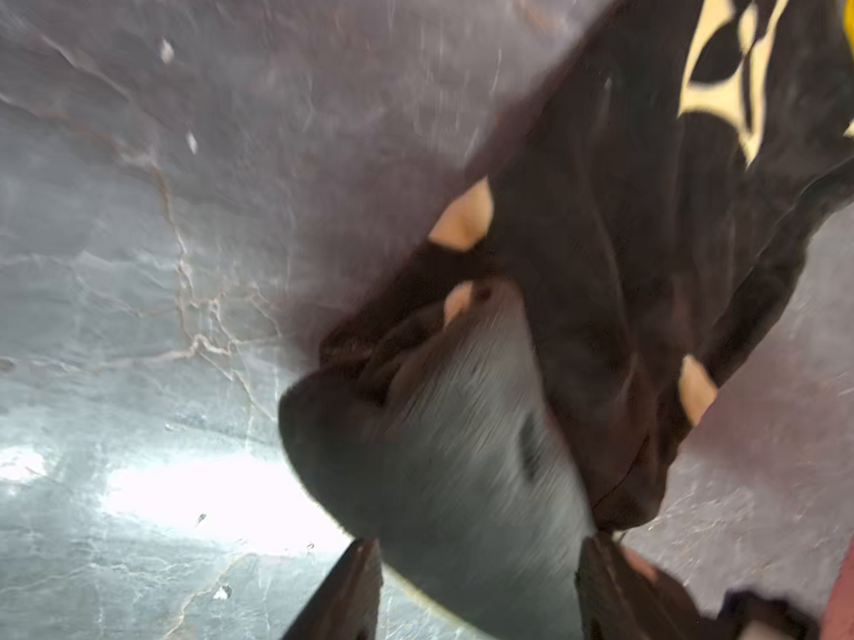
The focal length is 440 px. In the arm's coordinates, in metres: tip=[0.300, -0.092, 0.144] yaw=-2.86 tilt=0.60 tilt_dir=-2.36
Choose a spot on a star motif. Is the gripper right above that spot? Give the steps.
Star motif: at (733, 98)
Spot straight below the gripper: (337, 374)
Gap right in the image ≈ 0.271 m
Gap up in the image ≈ 0.142 m
Image right, in the arm's axes = (cos(yaw), sin(yaw)) = (cos(-2.86), sin(-2.86)) = (-0.961, -0.278)
Image up, in the arm's axes = (-sin(yaw), cos(yaw)) = (0.278, -0.961)
Move = gap right · image right + gap up · image up = 0.271 · (-0.961, -0.278) + 0.142 · (0.278, -0.961) = (-0.221, -0.212) m
Goal = tip + move = (0.300, -0.092) + (-0.221, -0.212) = (0.079, -0.304) m
Length of the move = √((-0.221)² + (-0.212)²) = 0.306 m
Lined up (within 0.02 m)? 0.306 ≥ 0.02, so no
